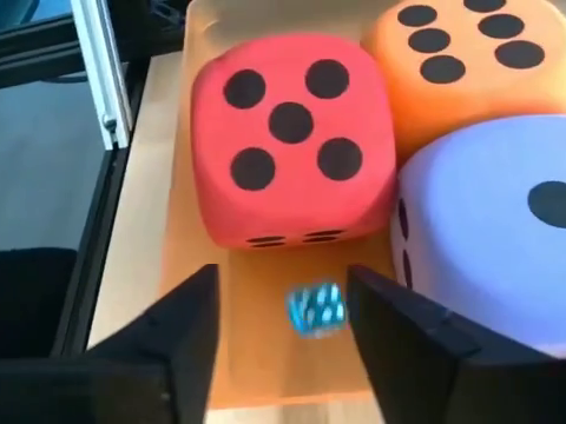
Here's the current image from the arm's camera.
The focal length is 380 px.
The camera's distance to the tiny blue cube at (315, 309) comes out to 12.9 cm.
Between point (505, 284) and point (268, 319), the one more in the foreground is point (505, 284).
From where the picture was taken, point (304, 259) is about 21.1 cm away.
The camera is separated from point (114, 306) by 21.7 cm.
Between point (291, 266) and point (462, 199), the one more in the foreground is point (462, 199).
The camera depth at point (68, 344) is 20.9 cm.
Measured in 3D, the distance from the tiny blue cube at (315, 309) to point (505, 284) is 5.7 cm.
